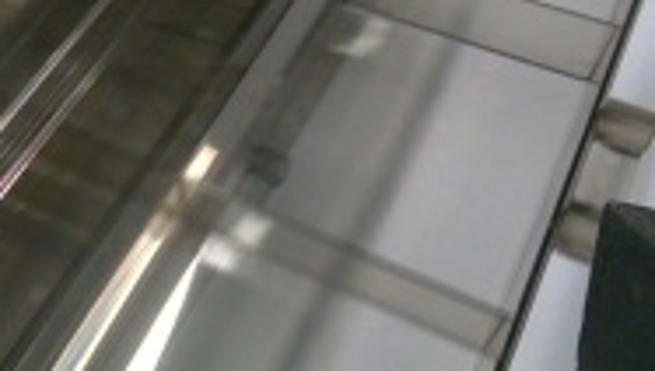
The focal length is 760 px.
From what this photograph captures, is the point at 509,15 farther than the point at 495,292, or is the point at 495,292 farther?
the point at 509,15

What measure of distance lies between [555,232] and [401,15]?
0.327 feet

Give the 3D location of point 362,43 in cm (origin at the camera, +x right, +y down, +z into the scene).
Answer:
(1.2, -5.1, 28.3)

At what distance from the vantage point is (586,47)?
280mm

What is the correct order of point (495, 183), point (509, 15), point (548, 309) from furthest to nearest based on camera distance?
point (509, 15)
point (495, 183)
point (548, 309)

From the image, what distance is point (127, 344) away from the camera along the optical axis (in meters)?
0.218

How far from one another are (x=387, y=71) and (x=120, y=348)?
0.133m

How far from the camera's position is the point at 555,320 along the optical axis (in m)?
0.224

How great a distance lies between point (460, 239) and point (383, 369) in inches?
1.88

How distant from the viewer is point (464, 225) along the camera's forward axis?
0.241m

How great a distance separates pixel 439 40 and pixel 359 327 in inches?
4.52

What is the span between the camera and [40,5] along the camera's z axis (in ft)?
0.905

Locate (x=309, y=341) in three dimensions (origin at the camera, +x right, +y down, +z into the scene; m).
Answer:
(-0.006, 0.044, 0.219)

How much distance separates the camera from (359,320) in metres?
0.223

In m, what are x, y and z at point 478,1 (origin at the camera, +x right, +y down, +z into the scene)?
(0.054, -0.067, 0.294)

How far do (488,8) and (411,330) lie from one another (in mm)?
131

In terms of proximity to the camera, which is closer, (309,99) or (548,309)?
(548,309)

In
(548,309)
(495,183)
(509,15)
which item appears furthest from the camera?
(509,15)

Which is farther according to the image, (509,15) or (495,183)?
(509,15)

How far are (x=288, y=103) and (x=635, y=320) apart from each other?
186 mm

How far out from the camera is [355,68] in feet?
0.904

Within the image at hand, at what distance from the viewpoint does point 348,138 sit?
0.849ft

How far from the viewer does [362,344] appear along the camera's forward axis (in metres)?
0.219
